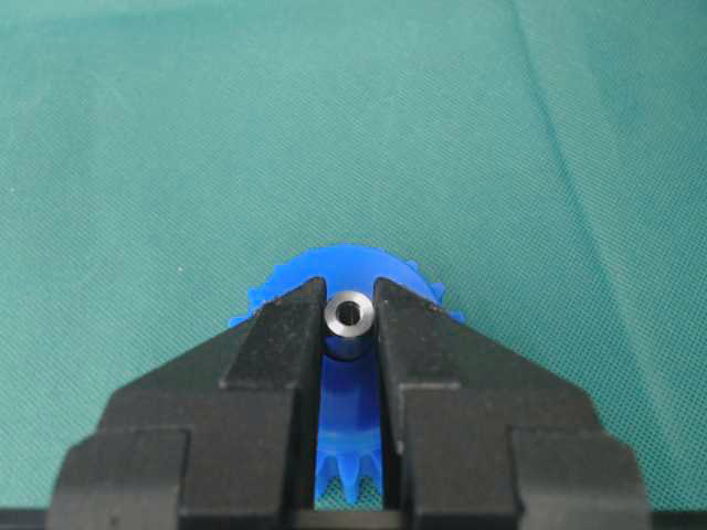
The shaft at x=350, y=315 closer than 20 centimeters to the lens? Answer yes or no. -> Yes
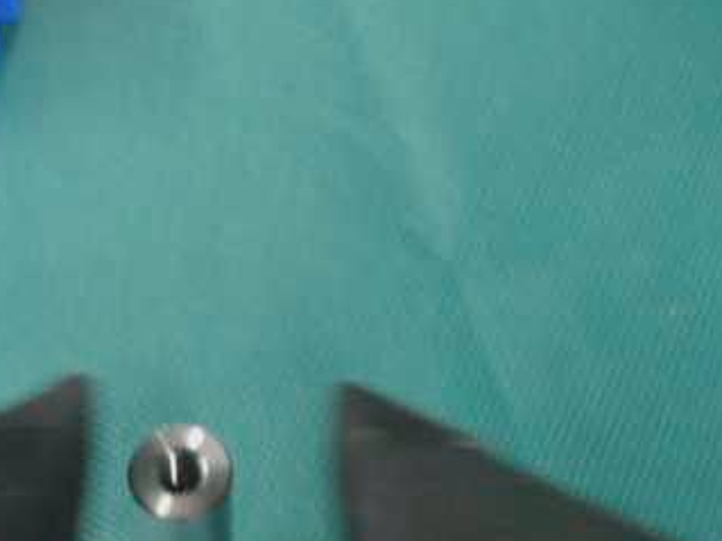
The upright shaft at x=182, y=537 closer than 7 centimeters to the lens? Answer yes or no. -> No
